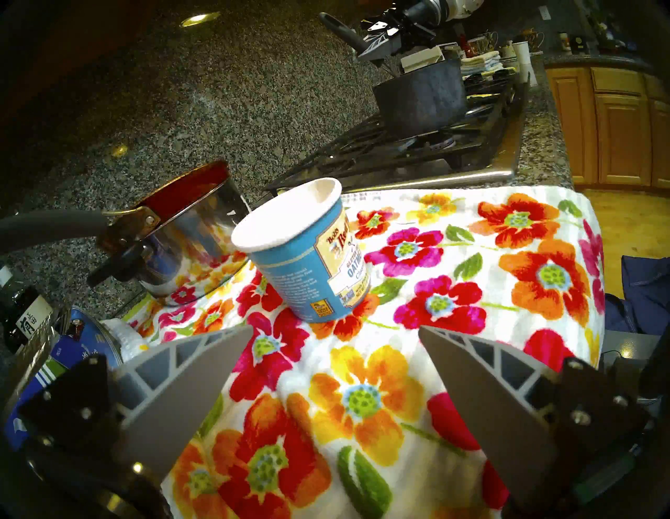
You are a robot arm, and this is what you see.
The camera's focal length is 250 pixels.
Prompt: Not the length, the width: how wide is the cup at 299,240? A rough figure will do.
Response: Looks like 7 cm.

